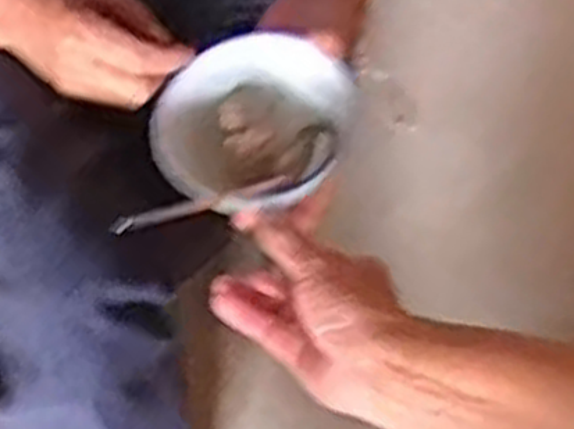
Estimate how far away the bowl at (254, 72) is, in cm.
64.3
